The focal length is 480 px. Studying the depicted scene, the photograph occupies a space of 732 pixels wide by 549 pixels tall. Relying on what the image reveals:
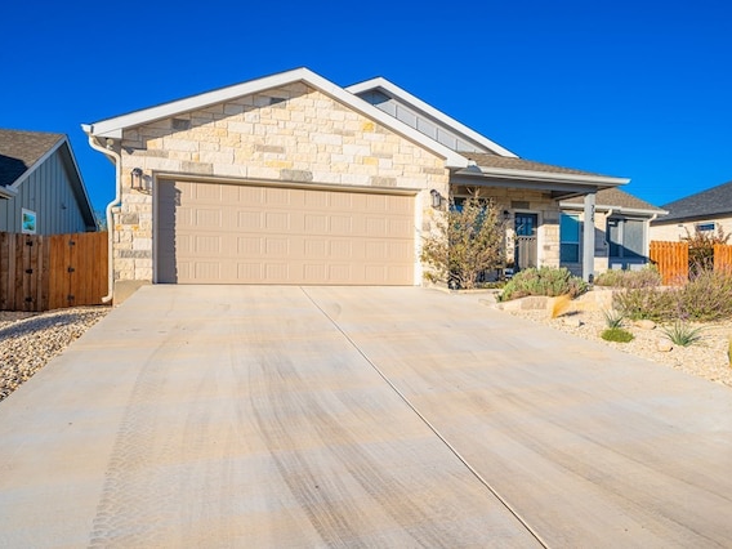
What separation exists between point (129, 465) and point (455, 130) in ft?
45.9

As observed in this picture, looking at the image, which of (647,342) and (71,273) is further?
(71,273)

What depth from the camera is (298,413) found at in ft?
12.0

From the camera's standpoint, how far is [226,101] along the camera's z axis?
962 cm

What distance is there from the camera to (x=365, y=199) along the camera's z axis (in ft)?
34.7

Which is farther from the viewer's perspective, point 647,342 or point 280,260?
point 280,260

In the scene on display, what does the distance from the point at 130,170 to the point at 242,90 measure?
2626 mm

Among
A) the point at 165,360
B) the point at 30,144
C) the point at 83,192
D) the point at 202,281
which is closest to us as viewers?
the point at 165,360

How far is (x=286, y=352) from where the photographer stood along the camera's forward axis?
5192mm

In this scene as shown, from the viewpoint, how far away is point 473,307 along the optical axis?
8.11 m

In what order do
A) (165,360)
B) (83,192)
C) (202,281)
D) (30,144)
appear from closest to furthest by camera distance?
1. (165,360)
2. (202,281)
3. (30,144)
4. (83,192)

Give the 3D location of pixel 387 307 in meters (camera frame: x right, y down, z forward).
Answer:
(0.35, 0.53, 7.86)

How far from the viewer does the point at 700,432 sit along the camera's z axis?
3420mm

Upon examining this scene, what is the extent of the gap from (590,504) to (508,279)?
419 inches

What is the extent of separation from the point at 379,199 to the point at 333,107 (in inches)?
85.3

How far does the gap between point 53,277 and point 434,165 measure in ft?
29.1

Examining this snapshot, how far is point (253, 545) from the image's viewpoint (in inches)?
85.8

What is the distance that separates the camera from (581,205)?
52.7 ft

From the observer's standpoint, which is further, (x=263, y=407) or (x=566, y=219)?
(x=566, y=219)

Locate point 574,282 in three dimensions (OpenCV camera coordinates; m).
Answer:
(4.14, 0.16, 9.44)

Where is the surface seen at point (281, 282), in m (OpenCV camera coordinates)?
(-1.74, 0.17, 10.07)

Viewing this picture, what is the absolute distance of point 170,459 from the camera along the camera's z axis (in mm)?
2941

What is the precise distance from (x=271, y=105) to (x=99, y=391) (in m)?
7.39
